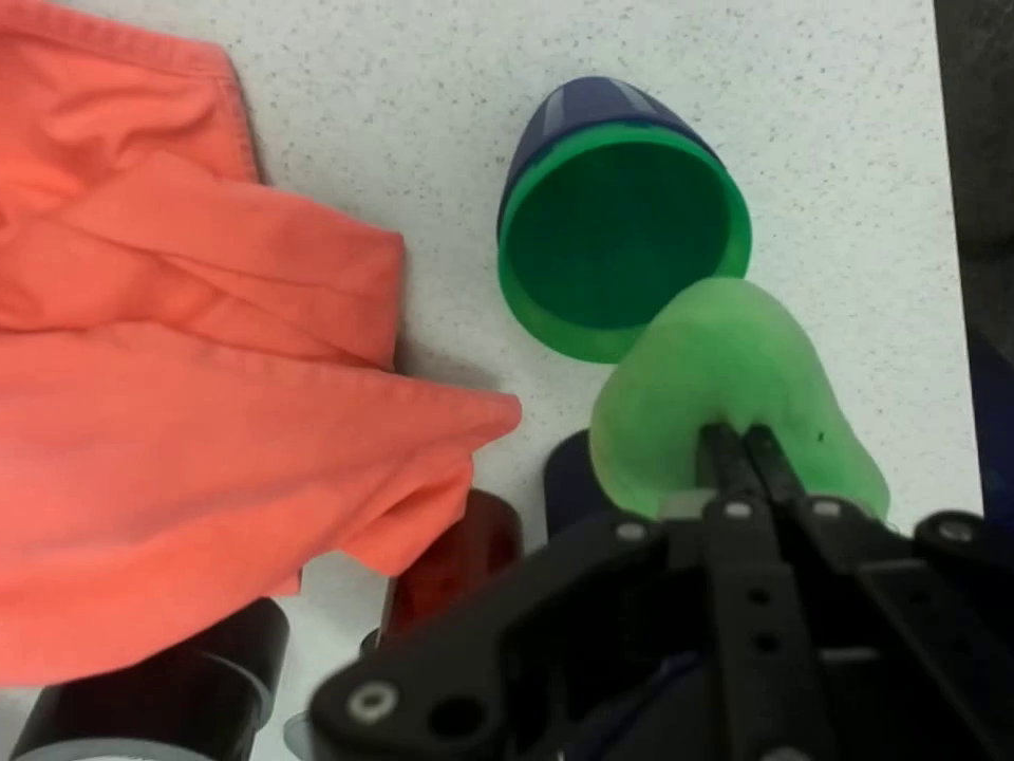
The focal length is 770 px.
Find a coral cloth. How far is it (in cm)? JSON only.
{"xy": [173, 423], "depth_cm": 26.7}
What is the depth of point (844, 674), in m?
0.093
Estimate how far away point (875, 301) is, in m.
0.374
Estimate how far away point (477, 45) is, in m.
0.284
